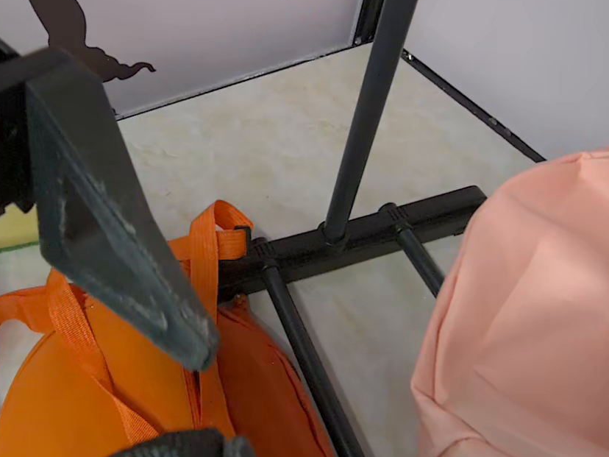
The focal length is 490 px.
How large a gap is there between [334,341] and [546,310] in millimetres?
273

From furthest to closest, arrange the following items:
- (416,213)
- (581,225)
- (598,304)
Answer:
1. (416,213)
2. (581,225)
3. (598,304)

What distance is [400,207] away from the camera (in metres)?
0.587

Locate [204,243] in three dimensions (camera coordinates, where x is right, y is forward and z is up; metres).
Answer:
(-0.094, 0.447, -0.012)

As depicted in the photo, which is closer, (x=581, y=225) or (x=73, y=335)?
(x=581, y=225)

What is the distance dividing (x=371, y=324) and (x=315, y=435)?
0.151 meters

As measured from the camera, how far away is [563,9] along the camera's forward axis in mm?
661

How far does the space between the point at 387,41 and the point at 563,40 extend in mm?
407

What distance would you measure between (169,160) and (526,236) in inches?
17.47

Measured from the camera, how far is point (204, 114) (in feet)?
2.210

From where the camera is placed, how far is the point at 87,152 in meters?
0.123

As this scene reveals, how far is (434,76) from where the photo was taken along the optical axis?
81.2 centimetres

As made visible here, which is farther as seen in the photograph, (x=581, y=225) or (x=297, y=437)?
(x=297, y=437)

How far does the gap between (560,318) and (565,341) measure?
0.041ft

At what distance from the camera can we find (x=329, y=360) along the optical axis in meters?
0.496

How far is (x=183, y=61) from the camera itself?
0.719m

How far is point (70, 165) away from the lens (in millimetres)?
125

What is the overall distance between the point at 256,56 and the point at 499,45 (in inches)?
13.97

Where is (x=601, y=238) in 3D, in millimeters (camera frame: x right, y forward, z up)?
(157, 301, -3)

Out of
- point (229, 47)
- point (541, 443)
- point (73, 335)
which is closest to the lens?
point (541, 443)

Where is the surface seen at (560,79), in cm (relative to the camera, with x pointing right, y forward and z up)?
(32.4, 69.8, 18.4)

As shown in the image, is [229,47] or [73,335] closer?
[73,335]

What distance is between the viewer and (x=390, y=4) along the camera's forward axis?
36.0cm
